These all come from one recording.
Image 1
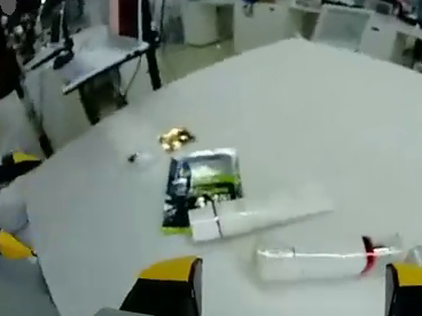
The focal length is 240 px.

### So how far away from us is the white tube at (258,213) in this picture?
291 millimetres

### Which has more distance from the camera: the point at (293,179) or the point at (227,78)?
the point at (227,78)

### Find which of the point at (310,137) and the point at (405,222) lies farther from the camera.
the point at (310,137)

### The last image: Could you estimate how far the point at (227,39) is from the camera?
3617 millimetres

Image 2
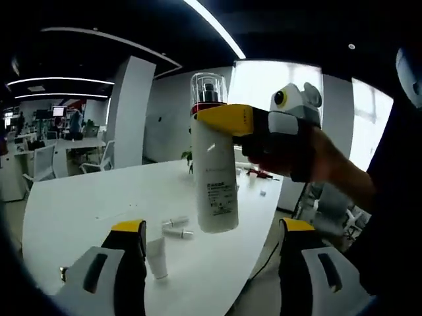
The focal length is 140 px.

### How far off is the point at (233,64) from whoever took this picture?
2368 millimetres

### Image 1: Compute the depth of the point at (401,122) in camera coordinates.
412 millimetres

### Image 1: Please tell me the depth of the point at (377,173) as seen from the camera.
323 millimetres

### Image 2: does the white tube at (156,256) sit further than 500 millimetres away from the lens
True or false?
false

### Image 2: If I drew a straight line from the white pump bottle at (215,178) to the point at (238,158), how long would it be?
2490 millimetres

